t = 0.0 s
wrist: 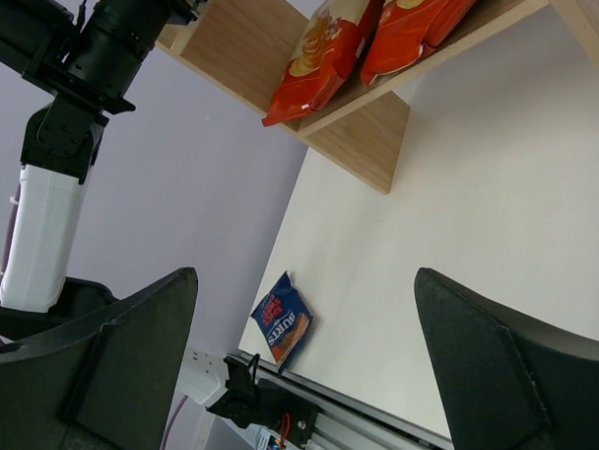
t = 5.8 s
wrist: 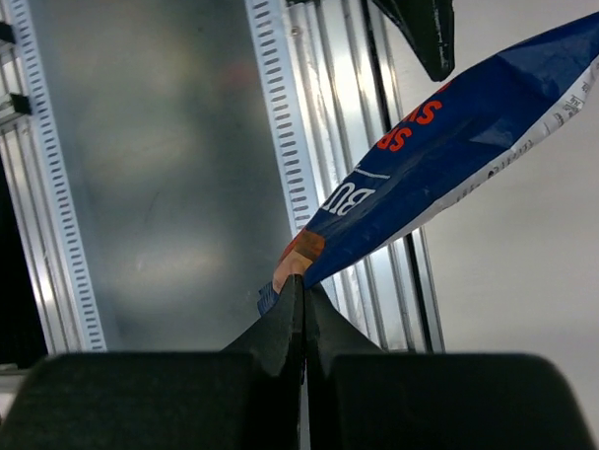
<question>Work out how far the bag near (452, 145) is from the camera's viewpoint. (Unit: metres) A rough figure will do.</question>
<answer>0.15</answer>
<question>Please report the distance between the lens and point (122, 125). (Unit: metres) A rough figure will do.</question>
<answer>0.53</answer>
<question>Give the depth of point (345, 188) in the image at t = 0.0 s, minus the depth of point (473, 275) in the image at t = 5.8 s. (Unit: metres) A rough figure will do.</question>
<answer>0.44</answer>
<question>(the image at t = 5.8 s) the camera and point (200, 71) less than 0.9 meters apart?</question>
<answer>yes</answer>
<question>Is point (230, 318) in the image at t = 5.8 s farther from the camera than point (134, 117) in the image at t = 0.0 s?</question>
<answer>no</answer>
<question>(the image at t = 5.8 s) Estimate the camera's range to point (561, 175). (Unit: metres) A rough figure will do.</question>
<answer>0.37</answer>
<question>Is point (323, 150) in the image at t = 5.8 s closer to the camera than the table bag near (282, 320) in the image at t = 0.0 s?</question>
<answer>yes</answer>
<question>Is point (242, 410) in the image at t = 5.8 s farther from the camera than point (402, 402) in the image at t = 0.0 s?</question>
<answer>no</answer>
